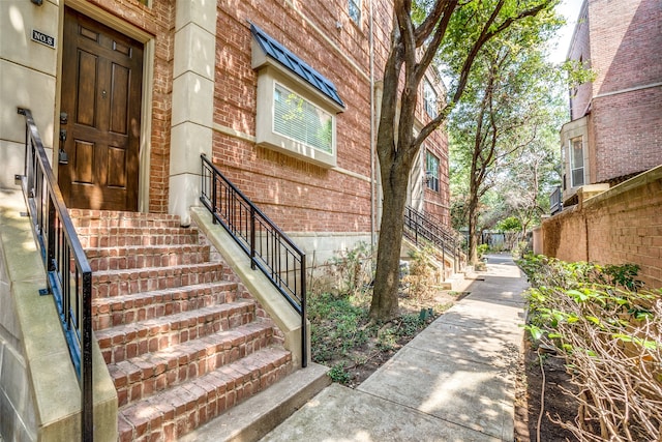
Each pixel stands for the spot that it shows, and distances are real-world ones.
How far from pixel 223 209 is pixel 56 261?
243 cm

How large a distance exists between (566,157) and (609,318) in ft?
50.8

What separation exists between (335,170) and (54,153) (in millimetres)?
5051

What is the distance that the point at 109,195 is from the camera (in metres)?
4.09

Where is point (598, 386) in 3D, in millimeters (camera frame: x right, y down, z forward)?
(1525, 944, 1745)

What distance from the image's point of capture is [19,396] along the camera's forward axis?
192 cm

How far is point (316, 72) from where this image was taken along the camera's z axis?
6.54 metres

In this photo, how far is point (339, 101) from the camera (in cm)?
699

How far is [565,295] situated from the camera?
8.54 feet

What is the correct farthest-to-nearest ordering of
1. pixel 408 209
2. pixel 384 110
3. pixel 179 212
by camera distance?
1. pixel 408 209
2. pixel 384 110
3. pixel 179 212

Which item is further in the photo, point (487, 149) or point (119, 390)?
point (487, 149)

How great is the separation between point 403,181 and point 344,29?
5270 mm

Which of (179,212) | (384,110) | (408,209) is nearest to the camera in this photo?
(179,212)

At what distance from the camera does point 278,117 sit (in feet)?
18.2

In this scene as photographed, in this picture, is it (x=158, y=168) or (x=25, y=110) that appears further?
(x=158, y=168)

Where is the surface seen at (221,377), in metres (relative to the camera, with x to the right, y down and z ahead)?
(-0.91, 1.30, 2.55)

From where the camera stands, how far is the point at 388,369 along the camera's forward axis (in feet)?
11.4

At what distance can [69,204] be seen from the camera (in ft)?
12.1

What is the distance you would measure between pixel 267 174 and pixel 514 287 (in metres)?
7.43

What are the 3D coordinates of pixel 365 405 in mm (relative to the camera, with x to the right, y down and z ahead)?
(314, 1667, 2770)

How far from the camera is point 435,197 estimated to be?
1445cm

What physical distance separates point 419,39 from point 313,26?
113 inches

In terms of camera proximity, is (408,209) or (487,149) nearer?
(408,209)
